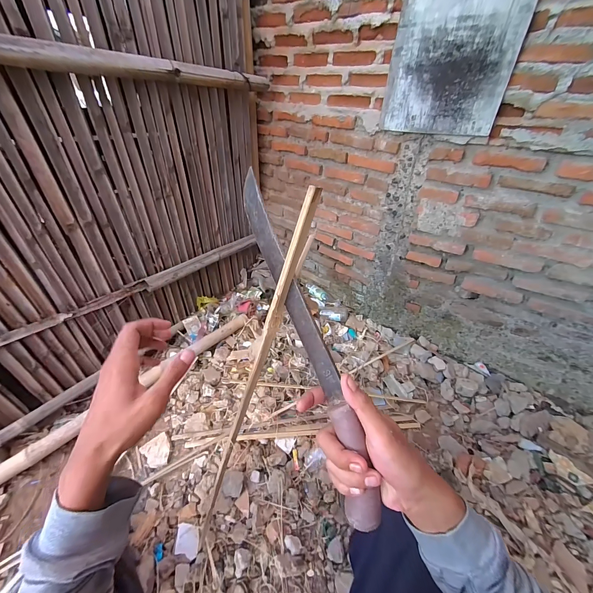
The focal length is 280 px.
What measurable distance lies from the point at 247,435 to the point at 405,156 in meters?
1.260

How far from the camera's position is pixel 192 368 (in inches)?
51.93

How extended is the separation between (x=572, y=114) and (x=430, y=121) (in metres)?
0.389

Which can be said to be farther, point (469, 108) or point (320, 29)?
point (320, 29)

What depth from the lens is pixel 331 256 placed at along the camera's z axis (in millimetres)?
1558

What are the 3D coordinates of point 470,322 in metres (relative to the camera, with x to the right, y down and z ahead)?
(0.821, 0.123, 1.300)

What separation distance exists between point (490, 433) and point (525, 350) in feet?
1.296

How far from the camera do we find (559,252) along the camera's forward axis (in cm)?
98.2

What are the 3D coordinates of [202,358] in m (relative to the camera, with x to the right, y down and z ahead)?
(-0.463, 0.304, 1.356)

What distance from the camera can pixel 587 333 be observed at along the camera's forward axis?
3.549 feet

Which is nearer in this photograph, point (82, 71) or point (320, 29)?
point (82, 71)

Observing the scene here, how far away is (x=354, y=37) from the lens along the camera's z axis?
1.040m

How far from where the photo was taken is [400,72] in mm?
966

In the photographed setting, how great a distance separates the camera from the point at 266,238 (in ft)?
1.106

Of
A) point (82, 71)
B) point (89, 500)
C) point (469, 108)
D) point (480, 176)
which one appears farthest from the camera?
point (480, 176)

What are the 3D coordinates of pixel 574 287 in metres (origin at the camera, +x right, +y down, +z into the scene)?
(1.033, -0.032, 1.021)

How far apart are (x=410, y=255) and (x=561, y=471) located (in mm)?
987

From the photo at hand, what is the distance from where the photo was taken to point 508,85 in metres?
0.857

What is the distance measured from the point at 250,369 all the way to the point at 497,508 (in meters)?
1.037

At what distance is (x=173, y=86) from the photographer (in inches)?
40.48

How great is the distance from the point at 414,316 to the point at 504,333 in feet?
1.246

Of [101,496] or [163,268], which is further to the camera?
[163,268]

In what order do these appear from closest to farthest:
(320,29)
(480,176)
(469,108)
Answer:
(469,108) < (480,176) < (320,29)
